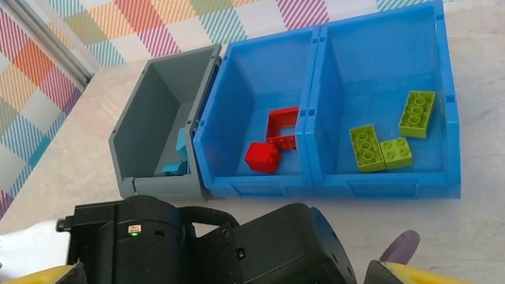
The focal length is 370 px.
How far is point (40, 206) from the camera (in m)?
0.750
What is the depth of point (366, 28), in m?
0.511
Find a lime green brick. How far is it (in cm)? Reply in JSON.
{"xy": [396, 150], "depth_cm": 46.1}
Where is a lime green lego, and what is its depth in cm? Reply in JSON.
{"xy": [415, 120], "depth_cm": 48.1}
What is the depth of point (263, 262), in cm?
20.4
